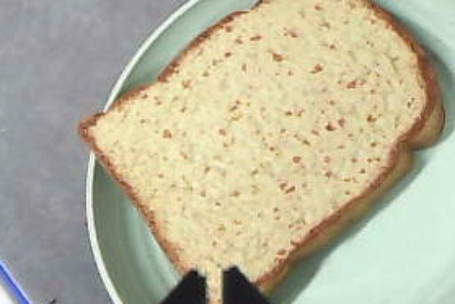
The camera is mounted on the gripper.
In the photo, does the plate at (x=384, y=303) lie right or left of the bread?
right
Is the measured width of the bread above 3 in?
yep
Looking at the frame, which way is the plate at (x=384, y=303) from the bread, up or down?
down
